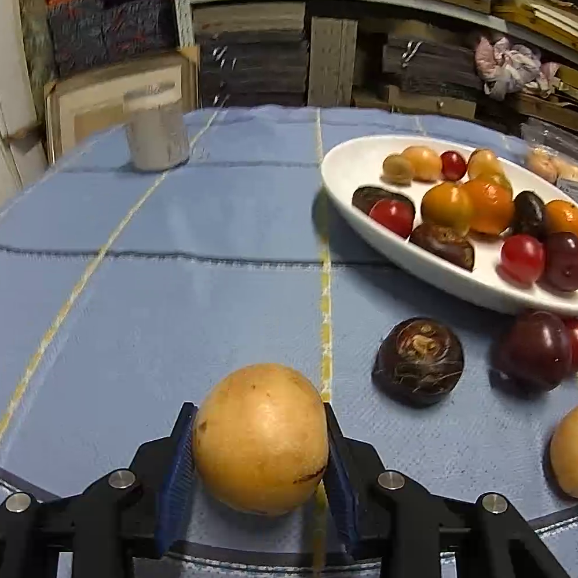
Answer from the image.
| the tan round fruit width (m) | 0.037 |
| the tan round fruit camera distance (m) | 0.086 |
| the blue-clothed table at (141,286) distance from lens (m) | 0.213 |
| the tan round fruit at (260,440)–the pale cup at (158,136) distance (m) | 0.330 |
